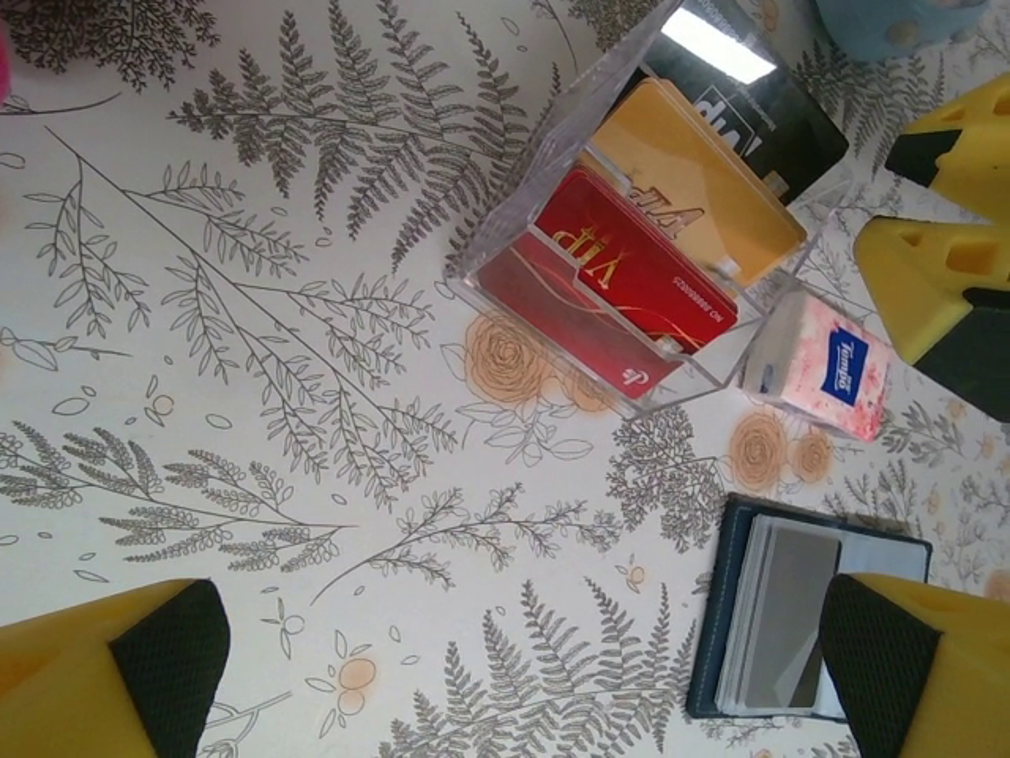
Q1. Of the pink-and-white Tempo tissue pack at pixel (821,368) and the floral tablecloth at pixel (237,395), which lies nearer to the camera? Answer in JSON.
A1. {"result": "floral tablecloth"}

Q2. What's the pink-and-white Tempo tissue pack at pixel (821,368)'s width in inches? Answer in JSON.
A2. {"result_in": 2.0}

